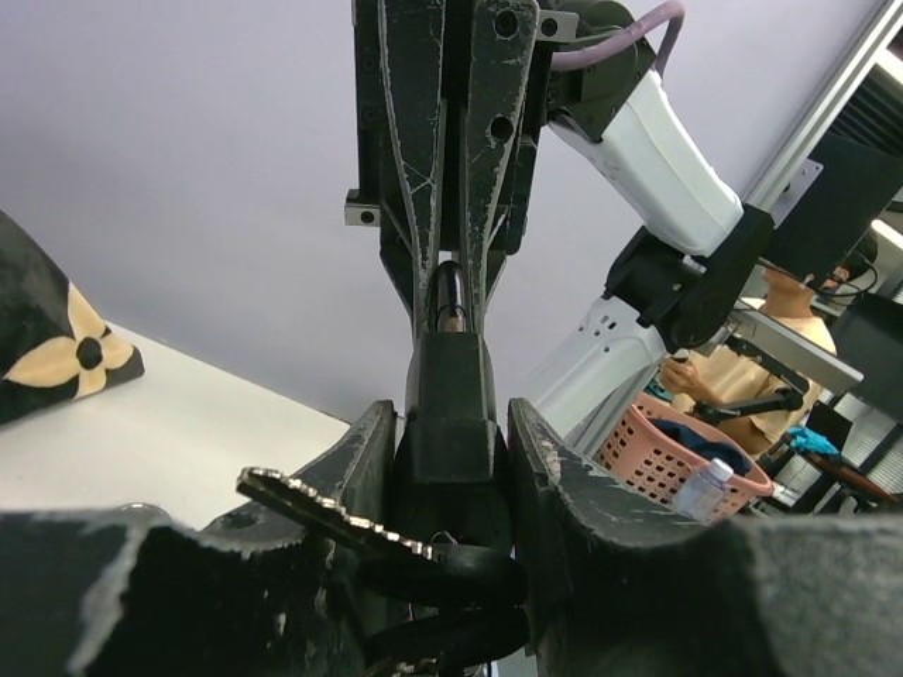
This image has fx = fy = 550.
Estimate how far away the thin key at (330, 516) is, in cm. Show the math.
True span ~ 3.0 cm
Endpoints: (241, 472), (424, 564)
Span in pixels = sqrt((424 - 241)**2 + (564 - 472)**2) = 205 px
Depth = focal length * true span / span in pixels = 550 * 3.0 / 205 = 8.0 cm
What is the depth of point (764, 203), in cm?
73.5
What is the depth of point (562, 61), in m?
0.261
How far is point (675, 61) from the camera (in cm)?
67.1
